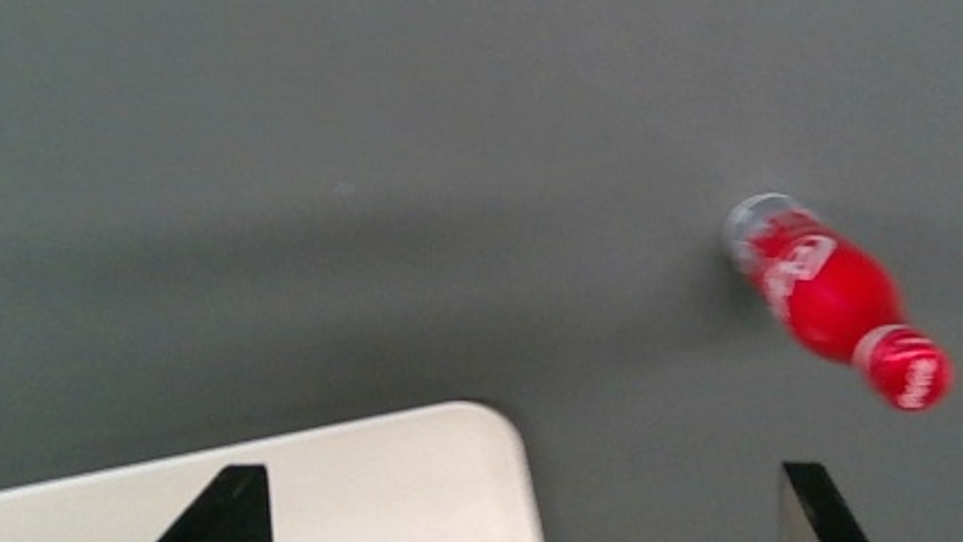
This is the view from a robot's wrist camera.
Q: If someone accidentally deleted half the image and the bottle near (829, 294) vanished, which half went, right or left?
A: right
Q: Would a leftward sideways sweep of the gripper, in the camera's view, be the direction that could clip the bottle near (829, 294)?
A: no
